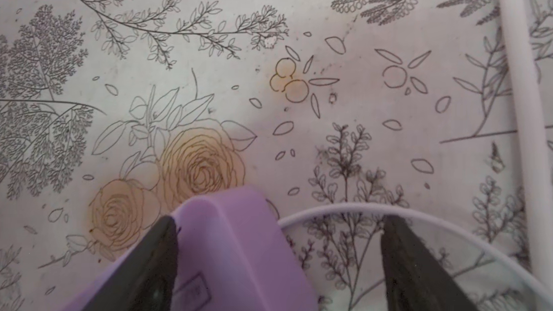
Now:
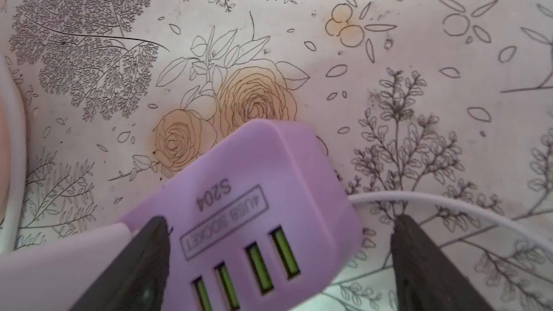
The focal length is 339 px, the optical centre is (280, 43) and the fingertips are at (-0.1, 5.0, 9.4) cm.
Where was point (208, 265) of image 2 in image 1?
out of view
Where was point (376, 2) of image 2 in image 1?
[319, 55]
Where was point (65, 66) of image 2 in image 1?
out of view
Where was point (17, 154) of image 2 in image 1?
out of view
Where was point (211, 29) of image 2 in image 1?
[151, 88]
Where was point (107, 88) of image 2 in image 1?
[35, 160]
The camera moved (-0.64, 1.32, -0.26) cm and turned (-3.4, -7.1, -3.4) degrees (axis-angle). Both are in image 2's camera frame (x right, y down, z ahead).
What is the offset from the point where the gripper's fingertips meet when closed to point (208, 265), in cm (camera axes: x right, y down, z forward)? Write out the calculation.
Same point in image 1: out of view, so can't triangulate
Depth by eye ≈ 10.0 cm
Right of the camera ≈ -2.1 cm
Down from the camera ≈ 6.2 cm
From the fingertips = (right, down, depth) − fingertips = (-2.1, 6.2, 10.0) − (-0.1, 5.0, 9.4) = (-2.0, 1.2, 0.6) cm
Between the fingers? maybe
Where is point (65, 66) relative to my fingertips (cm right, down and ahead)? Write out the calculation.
Same point in image 1: out of view, so can't triangulate
Depth by eye ≈ 19.6 cm
Right of the camera = (x − centre x) × depth ÷ focal length = (65 − 280) × 19.6 ÷ 339 = -12.4 cm
Down from the camera = (y − centre y) × depth ÷ focal length = (66 − 43) × 19.6 ÷ 339 = 1.3 cm
From the fingertips = (right, down, depth) − fingertips = (-12.4, 1.3, 19.6) − (-0.1, 5.0, 9.4) = (-12.3, -3.7, 10.2) cm
Between the fingers? no
